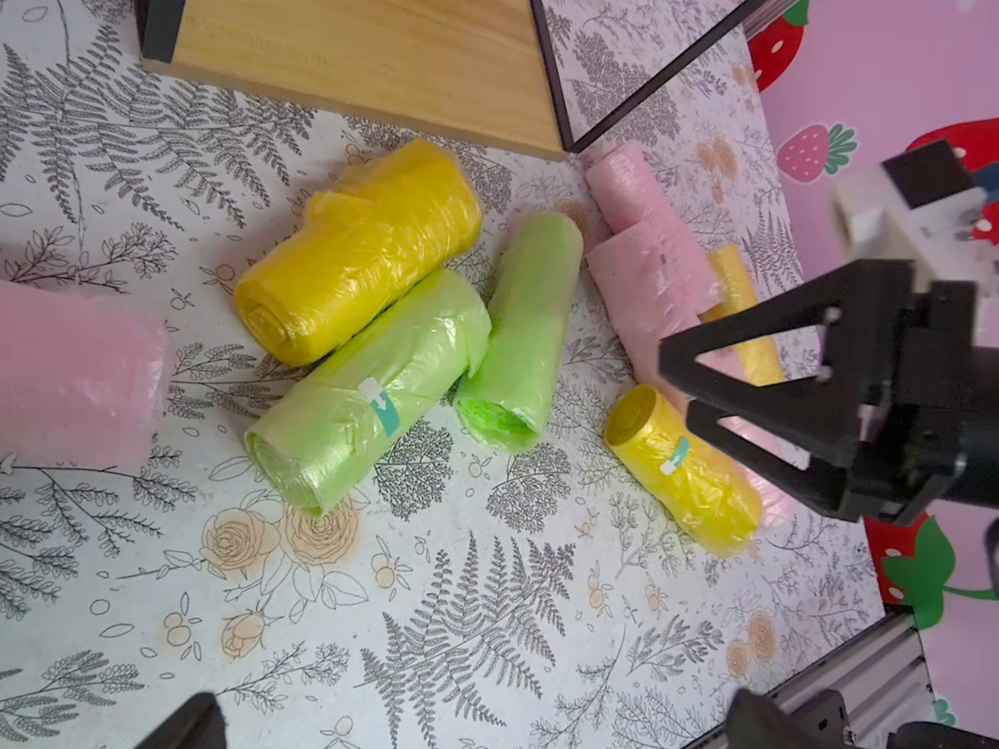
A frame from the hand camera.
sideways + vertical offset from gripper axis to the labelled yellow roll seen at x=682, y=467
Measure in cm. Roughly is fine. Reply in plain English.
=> To center the labelled yellow roll seen at x=682, y=467 on the tool axis, the gripper moves 14 cm right and 13 cm down.
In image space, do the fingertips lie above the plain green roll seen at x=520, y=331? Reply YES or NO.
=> NO.
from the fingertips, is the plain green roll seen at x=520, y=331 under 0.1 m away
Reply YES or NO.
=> NO
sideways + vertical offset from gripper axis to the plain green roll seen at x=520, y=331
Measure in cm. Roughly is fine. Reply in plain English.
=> The alignment correction needed for the plain green roll seen at x=520, y=331 in the gripper's frame is 2 cm right and 3 cm down.
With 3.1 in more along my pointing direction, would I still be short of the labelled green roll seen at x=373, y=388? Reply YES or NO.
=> YES
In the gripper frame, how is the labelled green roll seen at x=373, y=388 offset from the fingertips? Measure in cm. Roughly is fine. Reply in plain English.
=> In the end effector's frame, the offset from the fingertips to the labelled green roll seen at x=373, y=388 is 5 cm left, 3 cm down and 18 cm forward.
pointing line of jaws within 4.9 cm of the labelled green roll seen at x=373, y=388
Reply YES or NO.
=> NO
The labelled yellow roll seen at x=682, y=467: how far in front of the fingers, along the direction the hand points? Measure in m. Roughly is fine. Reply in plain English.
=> Along the gripper's pointing direction, the labelled yellow roll seen at x=682, y=467 lies ahead of the fingertips by 0.26 m.
